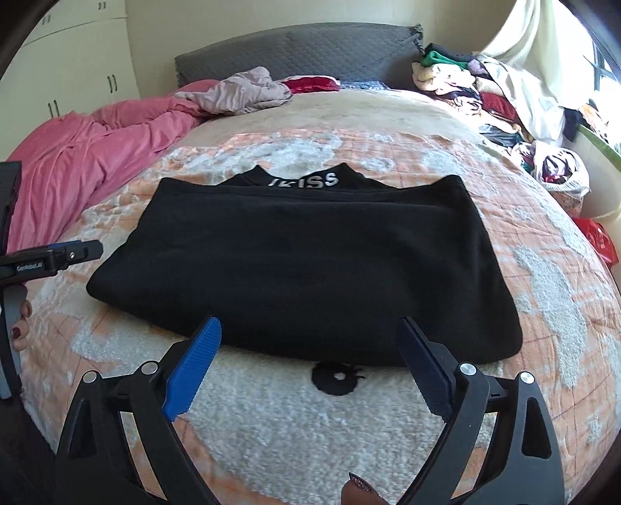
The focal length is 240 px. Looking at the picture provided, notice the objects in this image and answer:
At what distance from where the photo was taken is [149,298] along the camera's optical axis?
0.176 m

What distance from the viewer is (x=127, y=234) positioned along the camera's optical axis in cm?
29.3

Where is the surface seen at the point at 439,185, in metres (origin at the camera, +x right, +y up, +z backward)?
(0.153, 0.082, -0.241)

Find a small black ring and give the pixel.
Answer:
(338, 379)

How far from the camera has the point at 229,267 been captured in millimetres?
200

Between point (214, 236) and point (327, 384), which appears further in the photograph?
point (214, 236)

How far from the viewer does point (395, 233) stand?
0.666 ft

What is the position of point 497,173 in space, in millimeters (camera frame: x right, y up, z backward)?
(370, 159, -338)

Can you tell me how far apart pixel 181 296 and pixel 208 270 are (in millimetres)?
33

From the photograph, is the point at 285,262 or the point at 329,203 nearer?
the point at 285,262

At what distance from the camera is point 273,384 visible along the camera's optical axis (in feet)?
0.460

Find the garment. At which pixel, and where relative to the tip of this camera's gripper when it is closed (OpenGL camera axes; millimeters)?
(310, 263), offset (1, 29, -65)

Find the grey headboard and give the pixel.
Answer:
(310,51)

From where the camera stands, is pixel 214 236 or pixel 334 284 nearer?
pixel 334 284

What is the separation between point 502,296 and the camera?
143 millimetres

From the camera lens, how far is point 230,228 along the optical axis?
0.790 ft

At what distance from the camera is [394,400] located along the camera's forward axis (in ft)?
0.407

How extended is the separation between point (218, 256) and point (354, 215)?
0.134m

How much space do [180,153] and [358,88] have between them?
4.600 ft

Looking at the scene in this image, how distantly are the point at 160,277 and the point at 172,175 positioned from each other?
328 millimetres
